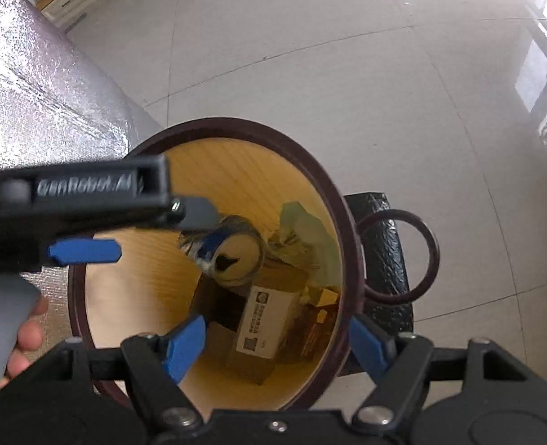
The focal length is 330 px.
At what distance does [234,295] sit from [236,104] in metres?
0.715

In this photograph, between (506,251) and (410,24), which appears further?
(410,24)

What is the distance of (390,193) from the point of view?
733mm

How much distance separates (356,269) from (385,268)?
0.274m

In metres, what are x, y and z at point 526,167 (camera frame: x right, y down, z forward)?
(0.618, -0.144, 0.645)

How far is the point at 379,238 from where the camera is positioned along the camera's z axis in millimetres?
462

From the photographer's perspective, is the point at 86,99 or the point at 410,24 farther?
the point at 410,24

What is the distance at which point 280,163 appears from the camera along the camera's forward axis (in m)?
0.259

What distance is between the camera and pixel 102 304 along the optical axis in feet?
0.902

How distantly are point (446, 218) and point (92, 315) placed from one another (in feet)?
2.284

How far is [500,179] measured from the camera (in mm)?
662

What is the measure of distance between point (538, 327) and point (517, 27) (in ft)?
3.032

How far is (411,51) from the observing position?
0.819m

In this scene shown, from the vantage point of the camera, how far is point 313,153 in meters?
0.818

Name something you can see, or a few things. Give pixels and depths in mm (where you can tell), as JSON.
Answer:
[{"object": "bin", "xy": [345, 213]}, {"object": "carton", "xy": [269, 325], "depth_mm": 331}]

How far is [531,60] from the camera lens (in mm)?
701

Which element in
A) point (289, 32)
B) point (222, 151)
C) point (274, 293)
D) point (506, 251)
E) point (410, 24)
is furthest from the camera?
point (289, 32)

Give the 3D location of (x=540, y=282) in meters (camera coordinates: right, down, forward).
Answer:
(0.601, 0.127, 0.570)
